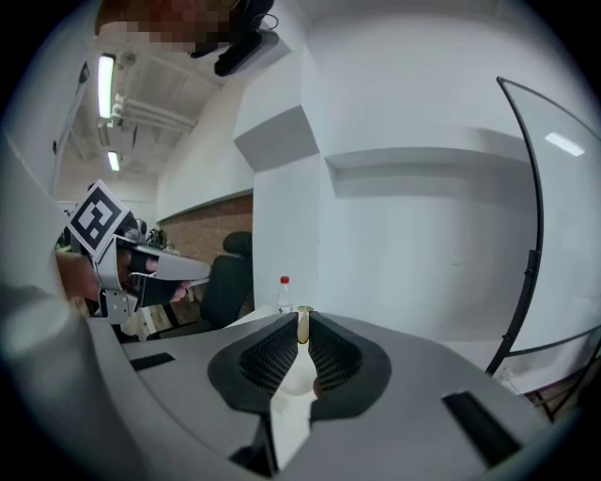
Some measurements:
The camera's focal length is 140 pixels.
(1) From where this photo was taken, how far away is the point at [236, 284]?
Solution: 83.9 cm
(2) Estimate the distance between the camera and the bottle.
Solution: 47.4 cm
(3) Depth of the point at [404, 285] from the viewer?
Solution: 51.7 cm
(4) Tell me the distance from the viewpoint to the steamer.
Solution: I don't see any steamer in this image.
